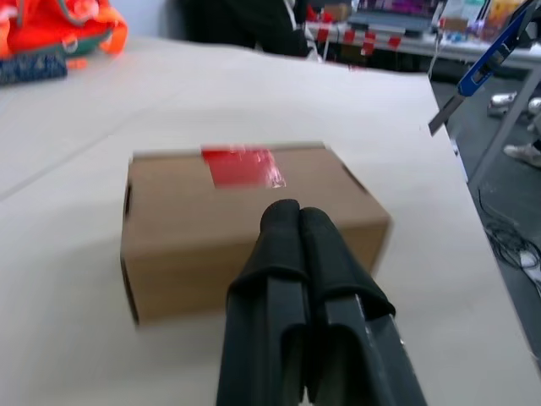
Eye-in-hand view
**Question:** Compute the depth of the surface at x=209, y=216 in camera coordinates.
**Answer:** approximately 162 millimetres

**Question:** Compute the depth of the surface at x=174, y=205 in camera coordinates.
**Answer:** approximately 169 millimetres

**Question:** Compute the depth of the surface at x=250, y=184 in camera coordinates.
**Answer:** approximately 194 millimetres

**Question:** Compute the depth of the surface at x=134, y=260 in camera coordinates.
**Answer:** approximately 141 millimetres

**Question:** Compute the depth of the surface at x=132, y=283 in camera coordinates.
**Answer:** approximately 147 millimetres

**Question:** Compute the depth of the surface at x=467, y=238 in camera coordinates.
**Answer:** approximately 259 millimetres

